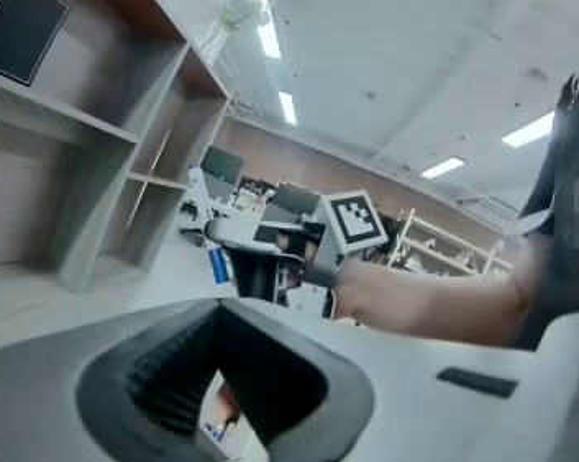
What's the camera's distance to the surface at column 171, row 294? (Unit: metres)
I'd estimate 0.586 m.
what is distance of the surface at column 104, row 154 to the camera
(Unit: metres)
0.342 m or so.
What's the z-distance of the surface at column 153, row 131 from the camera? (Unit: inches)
Around 20.1 in.
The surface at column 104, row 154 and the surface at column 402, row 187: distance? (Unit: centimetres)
Approximately 509.3 cm.
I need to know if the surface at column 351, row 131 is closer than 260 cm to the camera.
No
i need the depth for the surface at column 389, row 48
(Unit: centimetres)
Its depth is about 205.1 cm.
